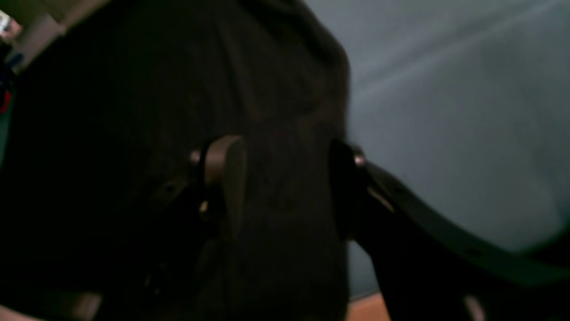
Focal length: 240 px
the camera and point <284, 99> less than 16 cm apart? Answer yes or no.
no

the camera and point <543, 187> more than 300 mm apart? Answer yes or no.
no

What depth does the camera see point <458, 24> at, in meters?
Point <458, 24> has a depth from the camera of 0.215 m.

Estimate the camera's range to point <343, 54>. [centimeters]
The distance between the lens and point <343, 54> is 24.3 cm.

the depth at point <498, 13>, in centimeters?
Seen from the camera, point <498, 13> lies at a depth of 20.7 cm.

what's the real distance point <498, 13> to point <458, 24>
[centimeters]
Straight-line distance, point <498, 13> to point <458, 24>: 3.1 cm.

